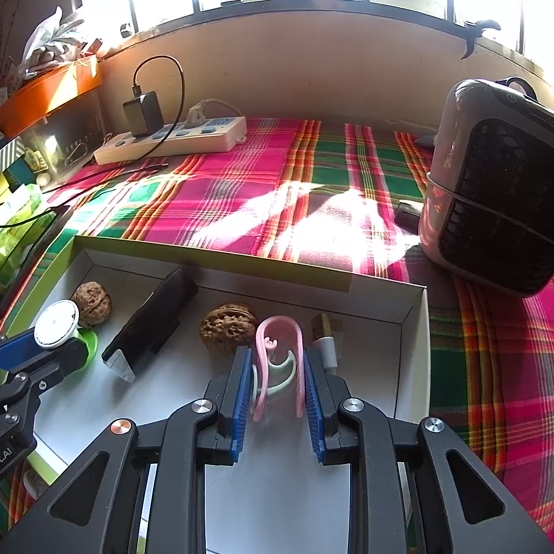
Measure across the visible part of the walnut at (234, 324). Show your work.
Real size: about 2.9 cm
Edge pixels: (202, 340), (255, 315)
Size in the image = sqrt((255 - 202)^2 + (340 - 315)^2) = 59 px
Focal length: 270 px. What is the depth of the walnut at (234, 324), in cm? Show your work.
Distance from the camera = focal length * real size / size in the image = 270 * 2.9 / 59 = 13.3 cm
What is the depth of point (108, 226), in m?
0.226
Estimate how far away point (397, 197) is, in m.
0.223
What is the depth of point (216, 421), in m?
0.074
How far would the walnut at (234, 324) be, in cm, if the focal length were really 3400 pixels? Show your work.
Distance from the camera = focal length * real size / size in the image = 3400 * 2.9 / 59 = 167.1 cm
